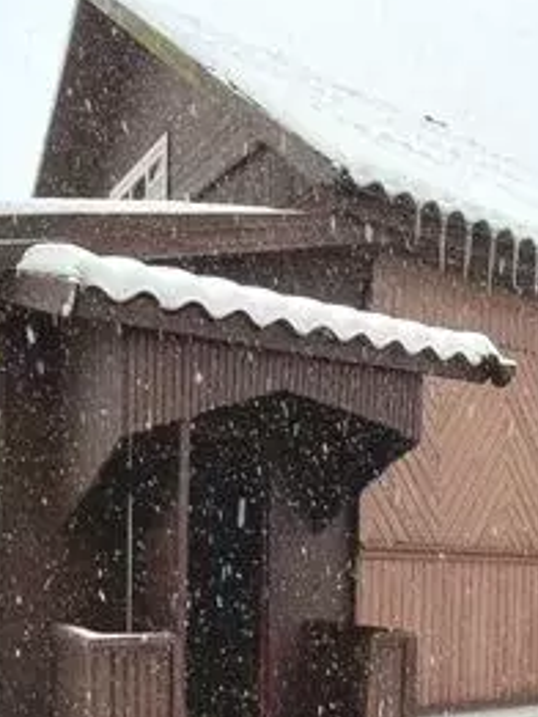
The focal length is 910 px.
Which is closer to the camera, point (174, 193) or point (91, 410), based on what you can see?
point (91, 410)

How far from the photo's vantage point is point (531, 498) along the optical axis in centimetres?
708

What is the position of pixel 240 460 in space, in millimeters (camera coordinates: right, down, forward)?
(-198, 717, 6440)

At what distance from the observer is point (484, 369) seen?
537 cm

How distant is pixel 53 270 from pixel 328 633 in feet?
9.19

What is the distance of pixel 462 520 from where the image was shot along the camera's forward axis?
665 cm

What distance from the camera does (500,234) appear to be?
21.7ft

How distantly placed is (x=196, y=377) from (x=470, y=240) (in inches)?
112

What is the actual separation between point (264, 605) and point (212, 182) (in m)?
4.04

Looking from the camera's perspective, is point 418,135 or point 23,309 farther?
point 418,135

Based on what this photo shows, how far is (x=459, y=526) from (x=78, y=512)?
110 inches

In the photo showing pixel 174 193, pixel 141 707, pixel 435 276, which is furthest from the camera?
pixel 174 193

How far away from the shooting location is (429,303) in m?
6.86

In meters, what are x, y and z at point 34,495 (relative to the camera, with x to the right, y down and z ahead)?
(-1.43, 0.85, 5.67)

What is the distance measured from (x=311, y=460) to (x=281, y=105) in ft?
8.87

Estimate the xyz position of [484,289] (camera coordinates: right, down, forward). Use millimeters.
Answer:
(1679, -517, 7205)

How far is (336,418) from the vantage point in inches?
225

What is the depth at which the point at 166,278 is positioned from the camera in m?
4.55

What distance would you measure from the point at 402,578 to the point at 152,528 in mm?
1970

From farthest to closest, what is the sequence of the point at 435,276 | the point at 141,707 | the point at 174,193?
the point at 174,193 → the point at 435,276 → the point at 141,707

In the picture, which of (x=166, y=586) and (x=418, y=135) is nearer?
(x=166, y=586)

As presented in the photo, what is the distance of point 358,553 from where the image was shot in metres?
6.08

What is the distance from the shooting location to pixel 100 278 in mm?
4352
